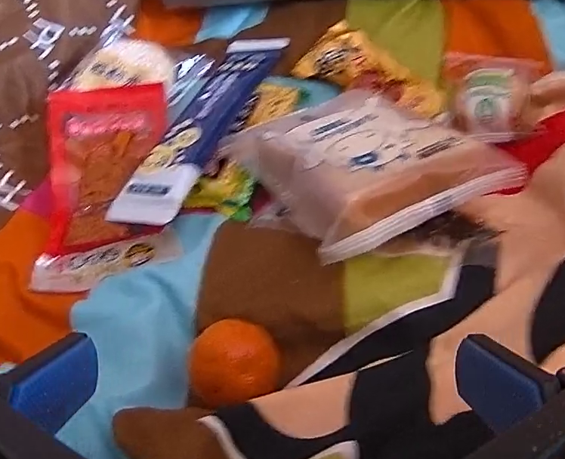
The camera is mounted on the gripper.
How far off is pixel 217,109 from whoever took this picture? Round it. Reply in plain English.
The estimated depth of pixel 217,109 from the camera is 33 cm.
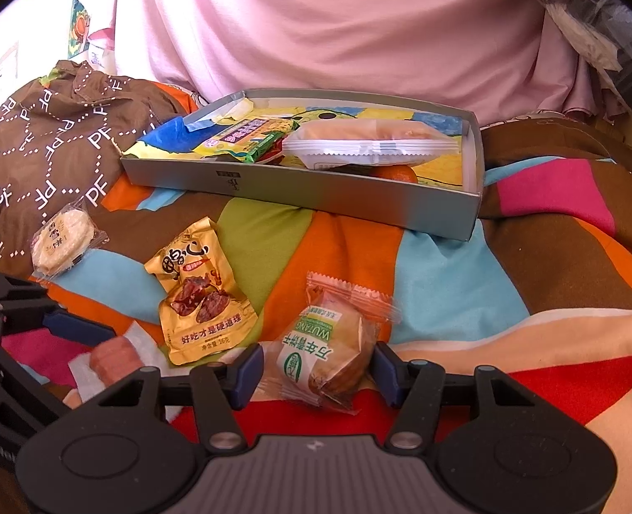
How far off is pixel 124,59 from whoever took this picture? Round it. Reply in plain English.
The estimated depth of pixel 124,59 from the camera is 42 cm.
